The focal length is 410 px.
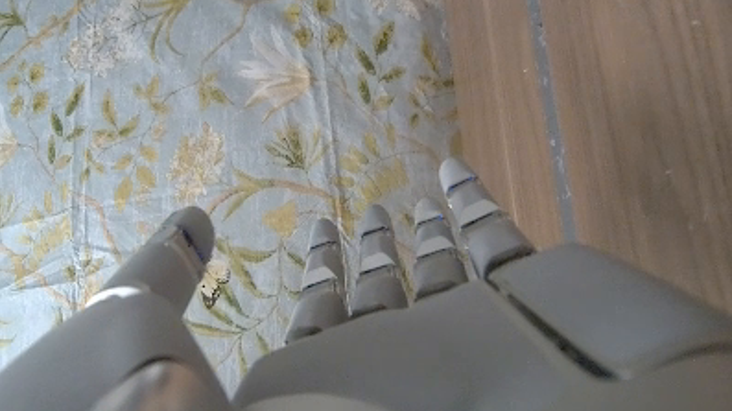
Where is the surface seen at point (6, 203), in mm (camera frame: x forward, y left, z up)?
(516, 503, 3)

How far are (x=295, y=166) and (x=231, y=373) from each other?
9.27 inches

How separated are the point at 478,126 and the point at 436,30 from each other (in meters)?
0.17

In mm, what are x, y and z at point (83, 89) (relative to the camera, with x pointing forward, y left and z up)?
(535, 397, 150)

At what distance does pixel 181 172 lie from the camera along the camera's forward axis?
495 millimetres

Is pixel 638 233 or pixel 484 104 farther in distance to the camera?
pixel 484 104

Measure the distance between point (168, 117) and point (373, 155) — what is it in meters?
0.27

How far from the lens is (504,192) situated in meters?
0.40

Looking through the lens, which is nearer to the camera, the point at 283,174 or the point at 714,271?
the point at 714,271

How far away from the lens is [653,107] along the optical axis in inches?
7.73

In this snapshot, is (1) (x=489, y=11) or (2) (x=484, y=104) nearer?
(1) (x=489, y=11)

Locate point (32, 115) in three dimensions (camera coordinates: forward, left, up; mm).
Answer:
(541, 484, 121)

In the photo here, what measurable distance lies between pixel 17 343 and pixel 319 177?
0.43 meters

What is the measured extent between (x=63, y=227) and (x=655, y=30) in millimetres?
599

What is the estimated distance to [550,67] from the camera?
0.943 feet

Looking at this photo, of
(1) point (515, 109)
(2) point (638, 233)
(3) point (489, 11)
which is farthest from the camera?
(3) point (489, 11)

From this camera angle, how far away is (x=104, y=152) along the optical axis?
507 mm

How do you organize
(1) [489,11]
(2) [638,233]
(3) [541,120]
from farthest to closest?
1. (1) [489,11]
2. (3) [541,120]
3. (2) [638,233]

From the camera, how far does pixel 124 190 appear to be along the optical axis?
49.1cm

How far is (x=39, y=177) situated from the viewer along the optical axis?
0.51m

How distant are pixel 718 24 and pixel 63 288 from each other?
0.60 metres

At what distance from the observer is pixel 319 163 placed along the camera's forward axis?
51.2cm

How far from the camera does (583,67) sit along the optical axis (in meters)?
0.25
